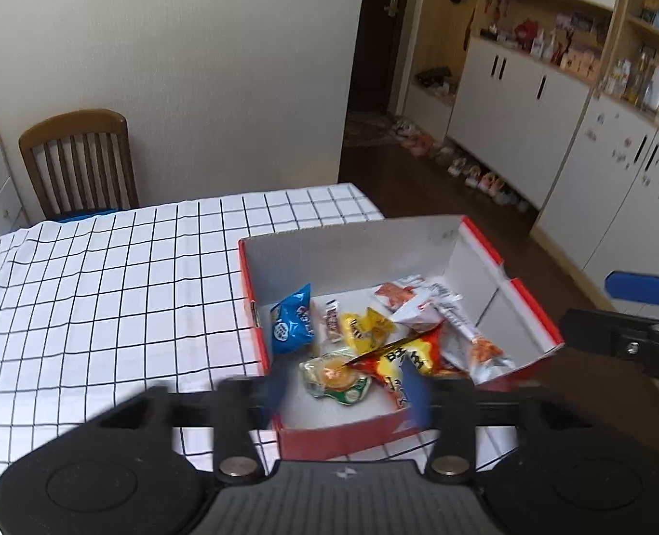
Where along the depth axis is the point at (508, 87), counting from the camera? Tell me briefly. It's roughly 1.82 m from the lens.
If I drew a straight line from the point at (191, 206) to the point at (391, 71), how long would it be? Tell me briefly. That's roughly 2.87 m.
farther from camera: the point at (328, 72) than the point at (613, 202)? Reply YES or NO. NO
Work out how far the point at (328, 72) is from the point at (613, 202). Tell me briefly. Straight line: 1.47 m.
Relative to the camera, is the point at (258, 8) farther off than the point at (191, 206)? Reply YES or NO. YES
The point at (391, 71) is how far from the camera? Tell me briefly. The camera is 2.82 m from the point at (391, 71).
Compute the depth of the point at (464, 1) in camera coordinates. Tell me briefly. The point at (464, 1) sits about 2.20 m away.
